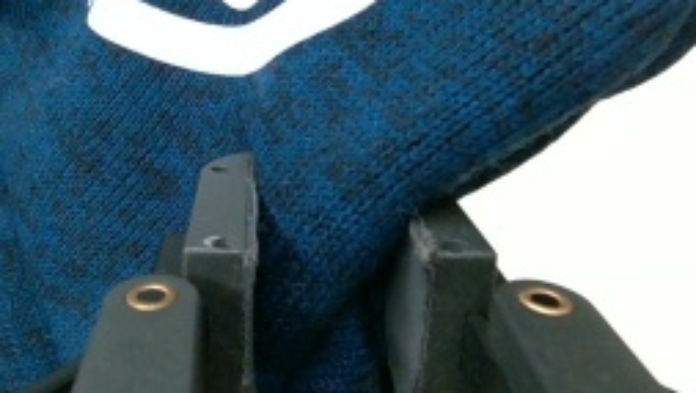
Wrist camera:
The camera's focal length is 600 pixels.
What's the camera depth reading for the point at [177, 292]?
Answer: ~0.065 meters
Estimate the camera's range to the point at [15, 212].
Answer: ~0.143 meters
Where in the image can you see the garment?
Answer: [221, 75]
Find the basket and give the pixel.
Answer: can't see any basket
